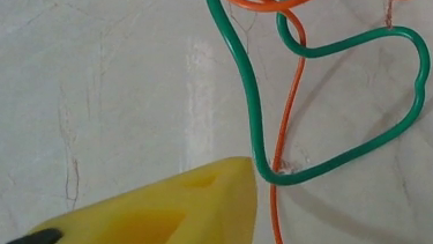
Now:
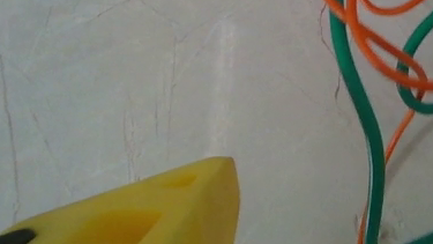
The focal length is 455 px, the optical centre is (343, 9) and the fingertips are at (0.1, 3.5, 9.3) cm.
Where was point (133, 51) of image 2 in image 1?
[63, 49]
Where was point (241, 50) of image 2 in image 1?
[161, 34]
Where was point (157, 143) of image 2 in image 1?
[90, 126]
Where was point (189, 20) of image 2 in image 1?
[113, 15]
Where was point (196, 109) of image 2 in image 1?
[124, 90]
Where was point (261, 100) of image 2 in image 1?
[181, 74]
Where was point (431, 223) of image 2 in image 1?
[331, 154]
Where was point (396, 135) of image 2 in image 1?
[295, 83]
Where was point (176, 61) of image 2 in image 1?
[103, 52]
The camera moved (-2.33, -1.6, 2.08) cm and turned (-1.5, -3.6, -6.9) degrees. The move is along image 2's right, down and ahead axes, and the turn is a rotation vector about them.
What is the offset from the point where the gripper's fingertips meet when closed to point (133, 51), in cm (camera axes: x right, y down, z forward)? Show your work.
Same point in image 1: (63, 49)
Lens distortion: small
Corrected for the turn = (63, 49) rotated by (1.5, 3.6, 6.9) degrees = (99, 5)
Disparity in y = 5 − 51 = -46 px
Pixels from centre = 5 − 9 = -4 px
Depth = (focal length × move down − pixels from centre × move ahead) / disparity = (455 × (-1.6) − (-4) × 2.08) / (-46) = (-728 − (-8.32)) / (-46) = -719.68 / (-46) = 15.6 cm
Right of the camera = (x − centre x) × depth / focal length = (133 − 343) × 15.6 / 455 = -7.2 cm
Down from the camera = (y − centre y) × depth / focal length = (51 − 9) × 15.6 / 455 = 1.4 cm
Offset = (right, down, depth) − fingertips = (-7.2, 1.4, 15.6) − (0.1, 3.5, 9.3) = (-7.3, -2.1, 6.3) cm
If I closed now, would that point be between the fingertips? no
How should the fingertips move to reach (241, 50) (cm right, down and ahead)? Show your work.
Same point in image 1: (161, 34)
Lens distortion: small
Corrected for the turn = (161, 34) rotated by (1.5, 3.6, 6.9) degrees = (192, 2)
Disparity in x = 192 − 241 = -49 px
Pixels from centre = 192 − 343 = -151 px
Depth = (focal length × move right − pixels from centre × move ahead) / disparity = (455 × (-2.33) − (-151) × 2.08) / (-49) = (-1060.15 − (-314.08)) / (-49) = -746.07 / (-49) = 15.2 cm
Right of the camera = (x − centre x) × depth / focal length = (241 − 343) × 15.2 / 455 = -3.4 cm
Down from the camera = (y − centre y) × depth / focal length = (50 − 9) × 15.2 / 455 = 1.4 cm
Offset = (right, down, depth) − fingertips = (-3.4, 1.4, 15.2) − (0.1, 3.5, 9.3) = (-3.5, -2.1, 5.9) cm
If I closed now, would that point be between the fingertips? no
